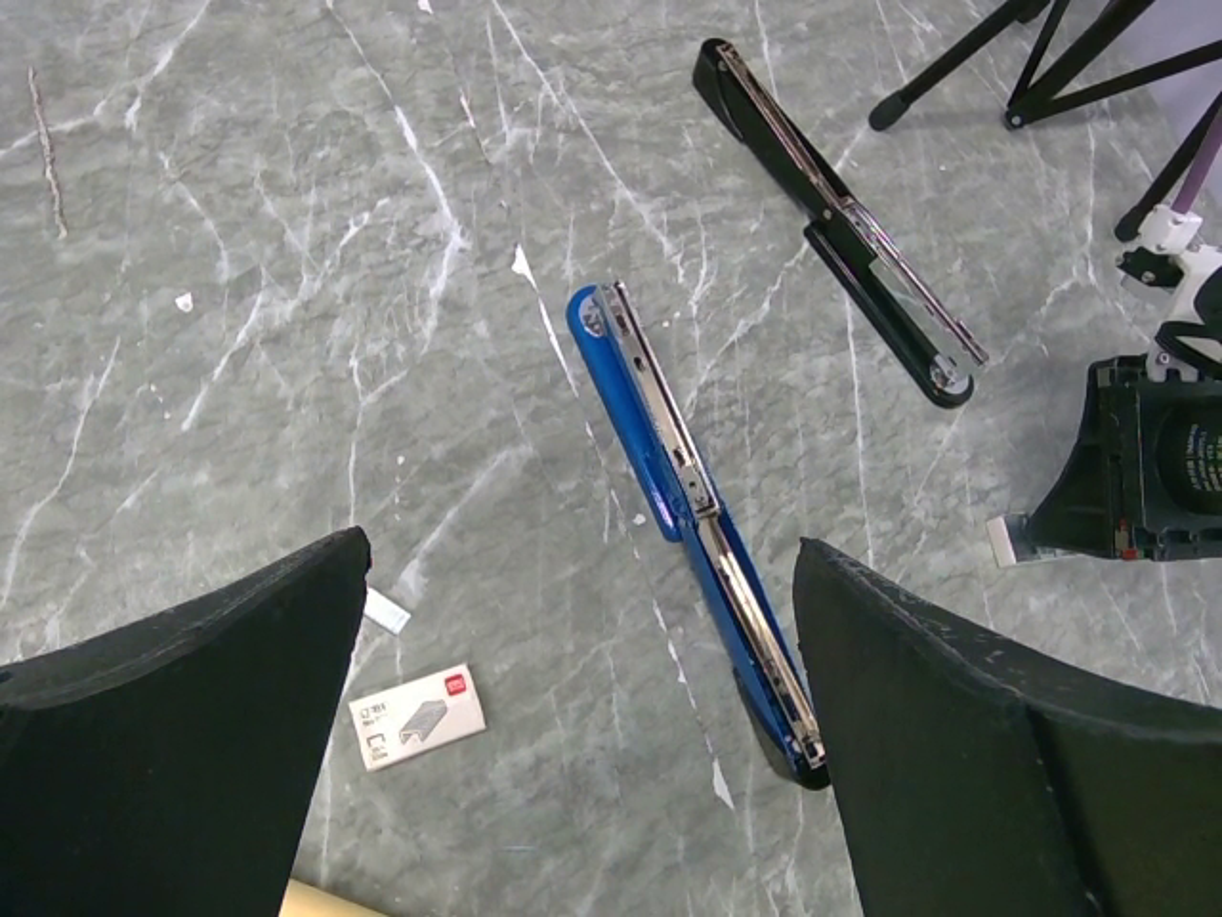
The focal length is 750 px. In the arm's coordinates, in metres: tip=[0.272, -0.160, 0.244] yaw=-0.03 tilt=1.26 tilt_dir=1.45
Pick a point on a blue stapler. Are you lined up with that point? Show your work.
Blue stapler: pixel (676, 482)
Spot straight below the gripper: (468, 666)
Error right in the image: about 0.097 m
Error up in the image: about 0.094 m
Image right, in the arm's axes = (cos(yaw), sin(yaw)) = (cos(-0.03), sin(-0.03)) = (1.000, -0.030)
Image up, in the arm's axes = (-sin(yaw), cos(yaw)) = (0.030, 1.000)
Move = error right * image right + error up * image up = 0.097 * (1.000, -0.030) + 0.094 * (0.030, 1.000) = (0.100, 0.091) m
New position = tip + move = (0.272, -0.160) + (0.100, 0.091) = (0.372, -0.069) m
Distance to move = sqrt(0.100^2 + 0.091^2) = 0.135 m
Lined up (within 0.02 m)? 0.135 >= 0.02, so no
